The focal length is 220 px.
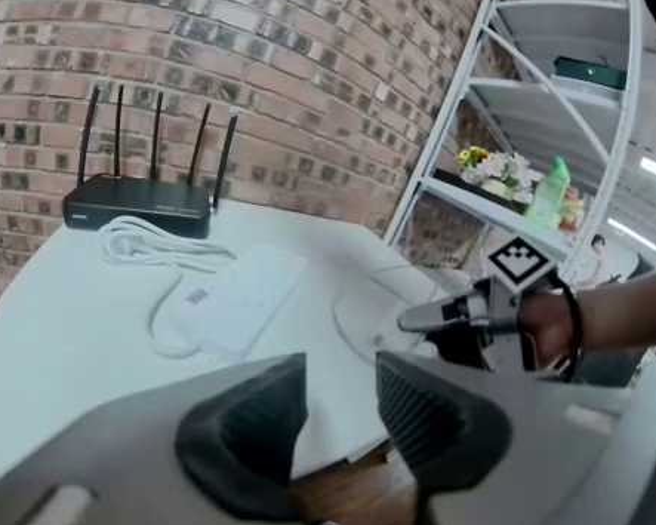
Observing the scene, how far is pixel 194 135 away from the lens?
0.439 meters

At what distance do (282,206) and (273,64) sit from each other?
388mm

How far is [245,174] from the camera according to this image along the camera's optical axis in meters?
0.547

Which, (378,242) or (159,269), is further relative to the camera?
(378,242)

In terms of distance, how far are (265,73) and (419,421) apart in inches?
25.63

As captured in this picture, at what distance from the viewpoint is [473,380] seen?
0.072 m

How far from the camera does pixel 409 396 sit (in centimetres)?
8.5

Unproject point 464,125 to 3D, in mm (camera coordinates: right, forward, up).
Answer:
(586, 763, 578)

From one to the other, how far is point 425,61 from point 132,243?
36.52 inches

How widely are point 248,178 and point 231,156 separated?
74 millimetres

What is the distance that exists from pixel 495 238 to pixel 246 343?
180.1 cm

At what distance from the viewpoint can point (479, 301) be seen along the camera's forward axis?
0.733 ft

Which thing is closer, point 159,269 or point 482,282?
point 482,282

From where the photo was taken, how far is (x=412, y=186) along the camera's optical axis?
0.758 metres

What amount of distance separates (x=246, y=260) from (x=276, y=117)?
41.1cm

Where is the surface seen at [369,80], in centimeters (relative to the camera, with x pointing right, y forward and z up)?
(12.2, 52.7, 52.9)

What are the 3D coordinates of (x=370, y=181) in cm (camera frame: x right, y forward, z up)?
(15.0, 73.4, 27.9)

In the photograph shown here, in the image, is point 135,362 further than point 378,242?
No

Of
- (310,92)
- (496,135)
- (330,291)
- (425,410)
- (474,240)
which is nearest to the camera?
(425,410)

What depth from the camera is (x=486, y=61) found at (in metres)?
0.618

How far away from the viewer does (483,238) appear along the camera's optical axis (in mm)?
1376

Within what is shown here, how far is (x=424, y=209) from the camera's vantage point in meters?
0.937

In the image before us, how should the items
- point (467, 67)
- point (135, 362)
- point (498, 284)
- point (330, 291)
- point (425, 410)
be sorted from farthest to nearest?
point (467, 67)
point (330, 291)
point (498, 284)
point (135, 362)
point (425, 410)
